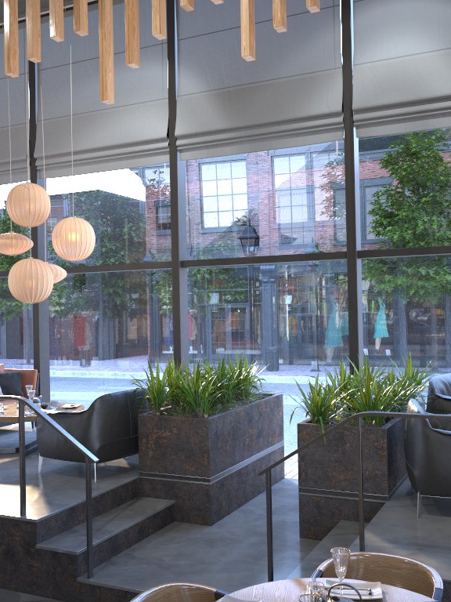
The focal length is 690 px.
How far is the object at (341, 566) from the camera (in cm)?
287.4
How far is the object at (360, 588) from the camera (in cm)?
299.8
